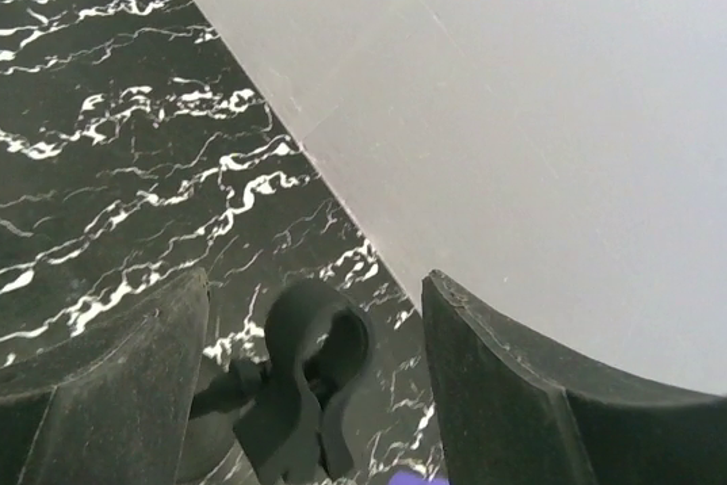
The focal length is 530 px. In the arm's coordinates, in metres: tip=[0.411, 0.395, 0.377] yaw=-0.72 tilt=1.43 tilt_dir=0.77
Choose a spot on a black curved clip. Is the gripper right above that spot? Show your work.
Black curved clip: pixel (289, 434)
Going straight down, the gripper lands at: (97, 440)
Gap right in the picture ≈ 0.053 m
Gap up in the picture ≈ -0.020 m
Picture right, in the arm's axes = (cos(yaw), sin(yaw)) = (cos(-0.72), sin(-0.72)) = (0.752, -0.659)
Picture up, in the arm's axes = (-sin(yaw), cos(yaw)) = (0.659, 0.752)
Move = gap right × picture right + gap up × picture up = 0.053 × (0.752, -0.659) + (-0.020) × (0.659, 0.752) = (0.027, -0.050) m
Goal = tip + move = (0.411, 0.395) + (0.027, -0.050) = (0.438, 0.345) m
Length of the move = √(0.027² + (-0.050)²) = 0.057 m
Lined up (within 0.02 m)? 0.057 ≥ 0.02, so no
